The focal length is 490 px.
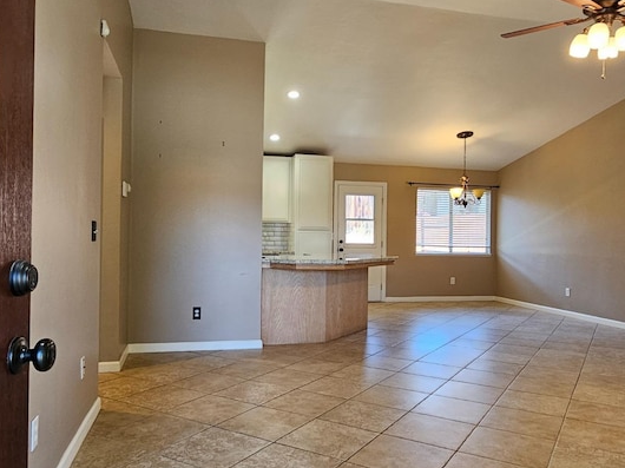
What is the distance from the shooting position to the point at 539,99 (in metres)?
6.10

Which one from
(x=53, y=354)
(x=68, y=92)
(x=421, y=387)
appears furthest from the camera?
(x=421, y=387)

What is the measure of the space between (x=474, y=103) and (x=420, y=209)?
2.78 meters

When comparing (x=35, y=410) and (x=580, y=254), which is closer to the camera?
(x=35, y=410)

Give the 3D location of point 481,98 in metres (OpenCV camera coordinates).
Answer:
(2.12, -1.70, 6.02)

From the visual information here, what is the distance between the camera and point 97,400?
3059 millimetres

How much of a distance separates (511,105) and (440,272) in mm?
3392

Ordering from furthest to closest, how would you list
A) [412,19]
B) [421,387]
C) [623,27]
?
1. [412,19]
2. [421,387]
3. [623,27]

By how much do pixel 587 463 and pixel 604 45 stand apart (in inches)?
96.9

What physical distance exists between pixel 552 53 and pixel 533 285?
13.3 feet

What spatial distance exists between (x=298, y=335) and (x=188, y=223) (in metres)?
1.59

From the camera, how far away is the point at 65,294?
2.31 m

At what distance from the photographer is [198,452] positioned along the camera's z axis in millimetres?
2508

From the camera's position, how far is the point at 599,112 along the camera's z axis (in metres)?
6.46

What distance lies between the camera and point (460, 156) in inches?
319

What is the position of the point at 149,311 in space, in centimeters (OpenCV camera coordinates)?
(-150, 72, 455)

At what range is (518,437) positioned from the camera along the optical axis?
2684 mm

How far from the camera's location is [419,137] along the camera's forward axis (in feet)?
23.8

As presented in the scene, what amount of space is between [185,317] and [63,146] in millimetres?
2672

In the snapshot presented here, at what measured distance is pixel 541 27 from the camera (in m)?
3.40

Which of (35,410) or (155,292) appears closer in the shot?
(35,410)

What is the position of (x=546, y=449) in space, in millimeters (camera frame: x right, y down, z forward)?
(1238, 1140, 2530)

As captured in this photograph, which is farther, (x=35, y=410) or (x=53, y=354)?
(x=35, y=410)
